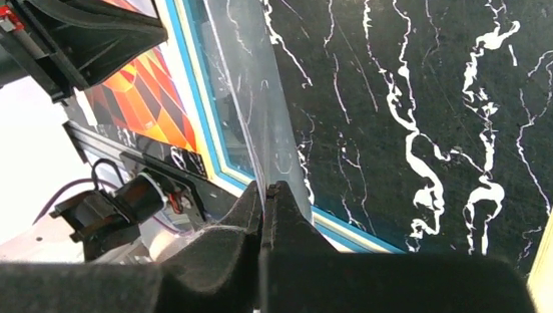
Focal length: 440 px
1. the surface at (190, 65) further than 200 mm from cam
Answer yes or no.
yes
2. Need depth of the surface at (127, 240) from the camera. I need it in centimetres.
60.7 cm
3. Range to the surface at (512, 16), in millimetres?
199 mm
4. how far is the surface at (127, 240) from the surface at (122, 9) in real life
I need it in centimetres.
36.3 cm
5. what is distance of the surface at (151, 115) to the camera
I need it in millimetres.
531 mm
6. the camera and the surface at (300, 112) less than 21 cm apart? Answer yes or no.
no
